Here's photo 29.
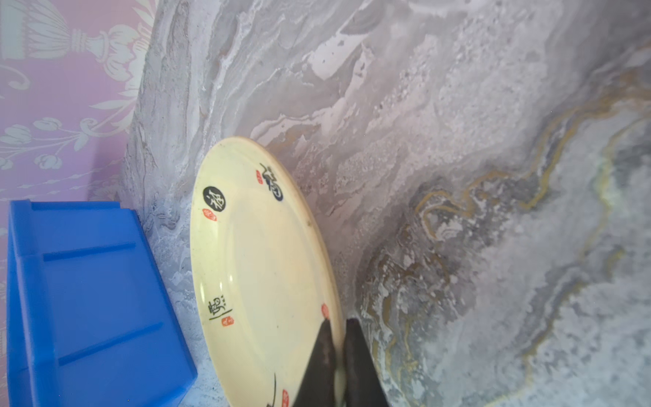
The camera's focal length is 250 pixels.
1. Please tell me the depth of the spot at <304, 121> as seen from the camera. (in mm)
154 millimetres
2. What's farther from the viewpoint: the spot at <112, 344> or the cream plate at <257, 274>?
the spot at <112, 344>
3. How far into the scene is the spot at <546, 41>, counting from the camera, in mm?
83 millimetres
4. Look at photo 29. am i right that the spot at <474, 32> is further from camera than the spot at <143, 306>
no
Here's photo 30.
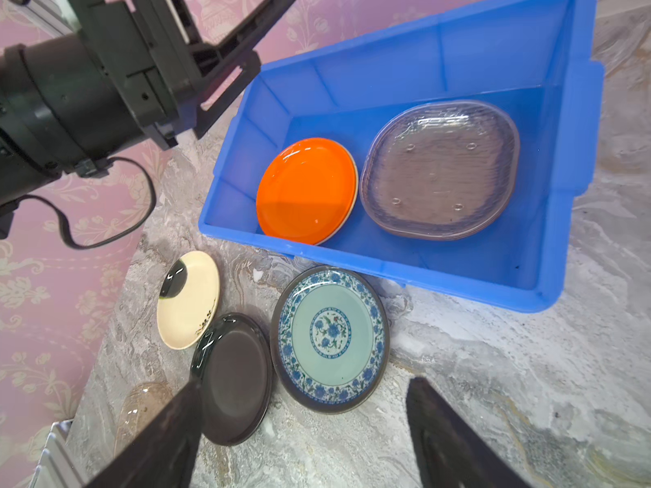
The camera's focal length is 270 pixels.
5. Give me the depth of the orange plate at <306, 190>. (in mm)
387 millimetres
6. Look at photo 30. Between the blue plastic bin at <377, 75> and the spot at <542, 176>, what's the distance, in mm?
211 millimetres
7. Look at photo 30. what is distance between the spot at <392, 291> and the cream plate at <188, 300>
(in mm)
344 millimetres
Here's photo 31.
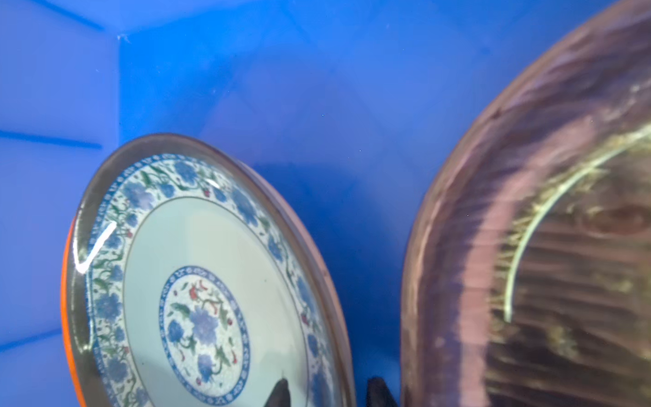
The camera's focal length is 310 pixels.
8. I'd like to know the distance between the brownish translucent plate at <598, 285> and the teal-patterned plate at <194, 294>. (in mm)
131 millimetres
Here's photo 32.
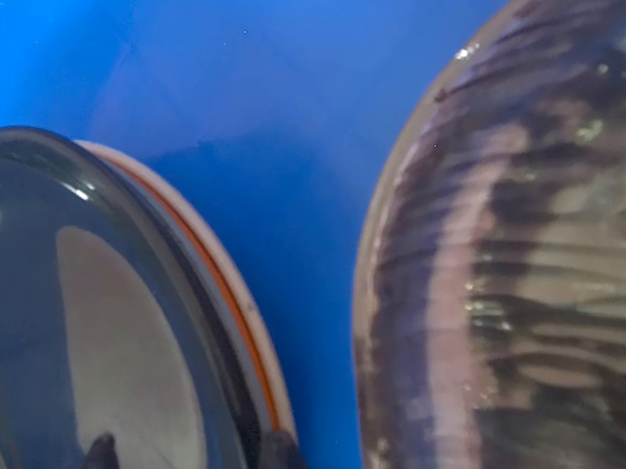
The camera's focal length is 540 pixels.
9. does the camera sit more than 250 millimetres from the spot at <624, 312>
no
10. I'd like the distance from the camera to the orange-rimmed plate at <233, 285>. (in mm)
119 millimetres
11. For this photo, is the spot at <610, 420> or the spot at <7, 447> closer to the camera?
the spot at <610, 420>
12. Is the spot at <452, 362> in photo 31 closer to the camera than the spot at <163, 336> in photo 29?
yes
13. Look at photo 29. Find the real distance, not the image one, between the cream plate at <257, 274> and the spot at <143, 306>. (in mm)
189 millimetres
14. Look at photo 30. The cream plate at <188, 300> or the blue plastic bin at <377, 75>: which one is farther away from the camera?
the cream plate
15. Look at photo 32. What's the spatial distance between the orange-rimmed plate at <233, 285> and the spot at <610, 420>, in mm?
66 millimetres
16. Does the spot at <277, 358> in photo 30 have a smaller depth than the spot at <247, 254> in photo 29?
no
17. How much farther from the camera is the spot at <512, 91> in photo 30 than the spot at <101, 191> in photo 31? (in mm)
183 millimetres
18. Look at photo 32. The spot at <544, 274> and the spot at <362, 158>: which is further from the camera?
the spot at <362, 158>
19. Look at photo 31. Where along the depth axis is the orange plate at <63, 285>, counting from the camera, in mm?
147 millimetres
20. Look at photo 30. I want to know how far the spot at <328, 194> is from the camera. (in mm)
369 millimetres
